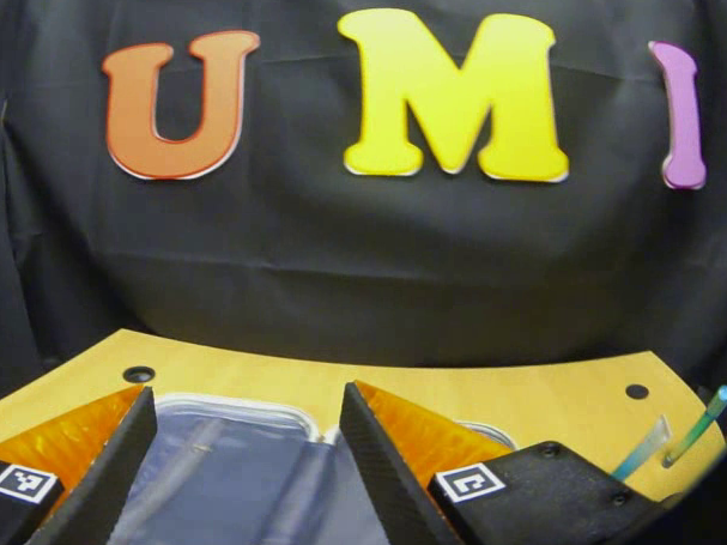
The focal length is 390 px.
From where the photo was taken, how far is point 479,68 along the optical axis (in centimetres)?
50.1

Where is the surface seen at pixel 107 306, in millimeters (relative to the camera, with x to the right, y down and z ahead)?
(-492, 89, 628)

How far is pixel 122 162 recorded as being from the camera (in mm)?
547

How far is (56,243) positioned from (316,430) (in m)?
0.635

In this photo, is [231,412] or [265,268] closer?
[231,412]

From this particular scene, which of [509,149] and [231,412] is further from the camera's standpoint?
[509,149]

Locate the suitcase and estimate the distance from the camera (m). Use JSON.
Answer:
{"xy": [237, 498], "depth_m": 0.279}

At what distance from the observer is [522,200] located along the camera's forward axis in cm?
55.5

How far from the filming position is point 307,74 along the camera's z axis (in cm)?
51.5

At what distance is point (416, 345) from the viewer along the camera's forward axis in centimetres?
62.5

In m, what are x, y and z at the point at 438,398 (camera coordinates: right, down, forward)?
(0.125, 0.218, 0.560)

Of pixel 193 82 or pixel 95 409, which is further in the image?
pixel 193 82

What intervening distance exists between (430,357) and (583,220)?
1.180 ft

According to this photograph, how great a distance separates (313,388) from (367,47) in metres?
0.596

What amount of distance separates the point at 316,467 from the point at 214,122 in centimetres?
56.6

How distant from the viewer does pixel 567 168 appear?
0.538 metres

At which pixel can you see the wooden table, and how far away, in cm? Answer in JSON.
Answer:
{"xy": [537, 409], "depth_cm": 52.4}

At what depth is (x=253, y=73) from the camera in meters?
0.514

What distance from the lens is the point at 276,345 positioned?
0.626 meters
